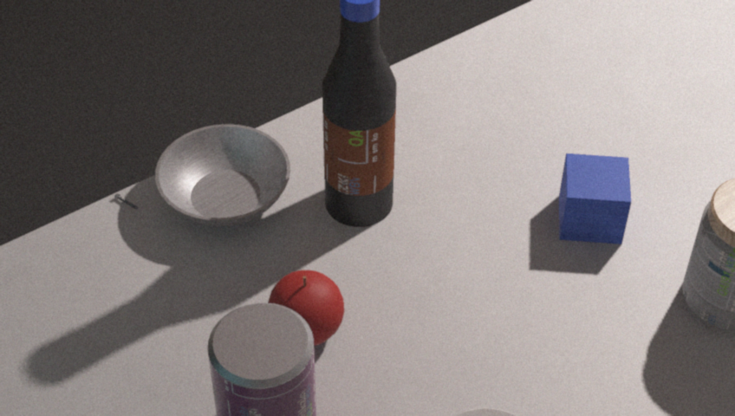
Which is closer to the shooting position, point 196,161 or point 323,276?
point 323,276

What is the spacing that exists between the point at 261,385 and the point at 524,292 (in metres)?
0.286

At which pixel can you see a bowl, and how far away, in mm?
[223,174], 1167 mm

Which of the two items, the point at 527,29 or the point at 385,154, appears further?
the point at 527,29

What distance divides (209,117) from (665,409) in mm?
1369

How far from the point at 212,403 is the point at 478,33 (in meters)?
0.502

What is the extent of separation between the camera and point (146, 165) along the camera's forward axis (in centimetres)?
216.1

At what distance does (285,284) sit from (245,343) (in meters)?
0.118

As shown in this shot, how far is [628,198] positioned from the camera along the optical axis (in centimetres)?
108.2

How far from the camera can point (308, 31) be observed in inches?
94.43

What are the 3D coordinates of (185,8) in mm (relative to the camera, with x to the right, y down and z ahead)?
(-339, -373, 2442)

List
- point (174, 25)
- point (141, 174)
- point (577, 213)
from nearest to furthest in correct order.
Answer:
point (577, 213)
point (141, 174)
point (174, 25)

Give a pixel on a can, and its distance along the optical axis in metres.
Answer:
[263, 362], 0.896 metres

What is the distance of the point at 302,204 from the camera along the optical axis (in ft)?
3.769

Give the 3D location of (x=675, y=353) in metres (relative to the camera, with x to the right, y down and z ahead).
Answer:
(0.245, 0.116, 1.041)

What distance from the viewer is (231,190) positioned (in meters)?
1.154

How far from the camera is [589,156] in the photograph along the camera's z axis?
1.116 metres

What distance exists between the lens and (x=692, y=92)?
1.252m

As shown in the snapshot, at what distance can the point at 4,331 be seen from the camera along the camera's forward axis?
1051 mm
